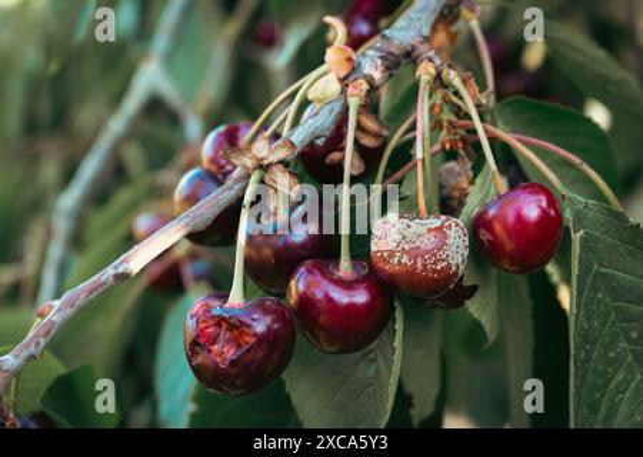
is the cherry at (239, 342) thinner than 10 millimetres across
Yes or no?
no
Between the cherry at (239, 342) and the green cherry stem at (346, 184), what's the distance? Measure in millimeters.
~42 millimetres
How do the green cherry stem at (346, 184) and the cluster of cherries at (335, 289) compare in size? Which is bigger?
the cluster of cherries
